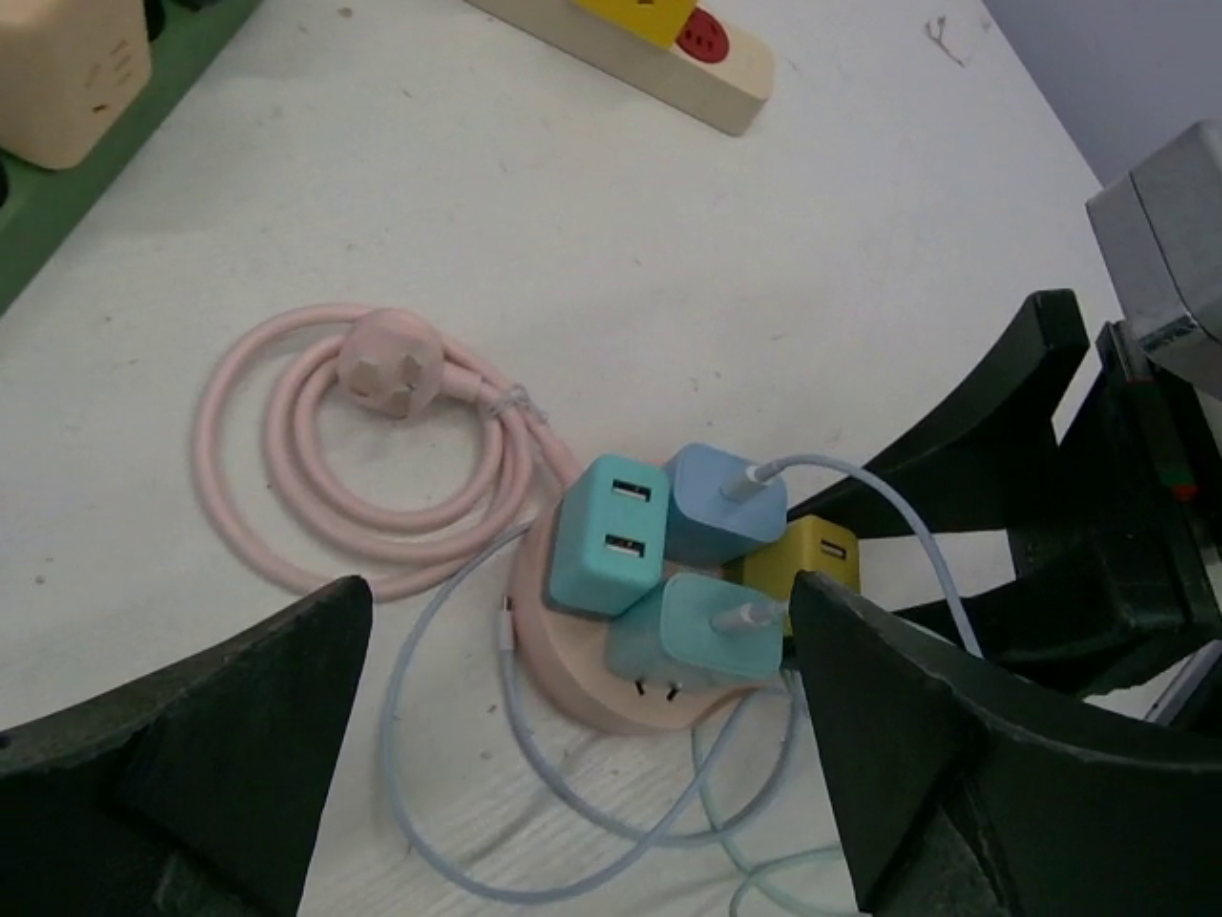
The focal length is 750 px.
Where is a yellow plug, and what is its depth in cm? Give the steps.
Position in the image: (818, 554)
Edge pixels: (722, 572), (857, 548)
Span in pixels = √((857 − 722)² + (572 − 548)²) = 137 px
Physical span ≈ 4.7 cm
Depth = focal length × physical span ÷ span in pixels = 750 × 4.7 ÷ 137 = 25.7 cm
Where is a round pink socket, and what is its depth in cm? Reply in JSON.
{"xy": [573, 673], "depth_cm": 23.7}
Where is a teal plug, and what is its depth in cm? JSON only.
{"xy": [611, 535], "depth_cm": 21.5}
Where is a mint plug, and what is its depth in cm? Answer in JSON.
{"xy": [697, 640], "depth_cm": 21.6}
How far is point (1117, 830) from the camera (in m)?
0.055
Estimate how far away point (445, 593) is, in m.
0.268
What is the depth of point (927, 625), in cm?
20.6
